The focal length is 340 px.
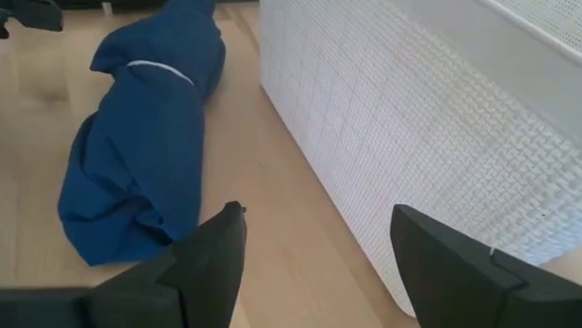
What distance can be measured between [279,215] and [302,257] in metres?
0.046

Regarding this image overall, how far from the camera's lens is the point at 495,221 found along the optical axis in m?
0.168

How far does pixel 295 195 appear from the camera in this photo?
333mm

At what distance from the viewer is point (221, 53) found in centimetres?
41.7

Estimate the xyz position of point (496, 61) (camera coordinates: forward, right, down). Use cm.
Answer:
(14.5, 8.8, -4.3)

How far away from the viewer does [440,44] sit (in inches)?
6.65

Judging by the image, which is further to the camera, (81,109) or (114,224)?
(81,109)

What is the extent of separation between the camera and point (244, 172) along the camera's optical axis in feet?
1.121

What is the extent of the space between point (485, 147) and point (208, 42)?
1.065 ft

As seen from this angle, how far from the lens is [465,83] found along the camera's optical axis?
162 millimetres

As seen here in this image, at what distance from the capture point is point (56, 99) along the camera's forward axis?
363mm

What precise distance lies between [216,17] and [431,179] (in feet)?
1.545

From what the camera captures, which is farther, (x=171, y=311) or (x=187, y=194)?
(x=187, y=194)

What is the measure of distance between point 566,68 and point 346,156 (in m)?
0.171

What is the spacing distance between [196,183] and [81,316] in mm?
255

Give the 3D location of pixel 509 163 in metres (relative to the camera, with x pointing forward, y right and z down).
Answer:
(0.152, 0.098, 0.000)

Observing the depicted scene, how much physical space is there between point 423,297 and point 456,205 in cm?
11.8

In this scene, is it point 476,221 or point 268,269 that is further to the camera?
point 268,269

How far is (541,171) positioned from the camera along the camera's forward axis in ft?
0.463

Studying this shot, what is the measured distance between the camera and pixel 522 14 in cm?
35.4

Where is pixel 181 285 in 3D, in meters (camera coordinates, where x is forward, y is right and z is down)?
(0.059, -0.019, 0.021)

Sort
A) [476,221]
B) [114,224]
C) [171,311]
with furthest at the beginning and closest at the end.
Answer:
[114,224], [476,221], [171,311]

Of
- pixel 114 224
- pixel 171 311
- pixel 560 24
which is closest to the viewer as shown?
pixel 171 311
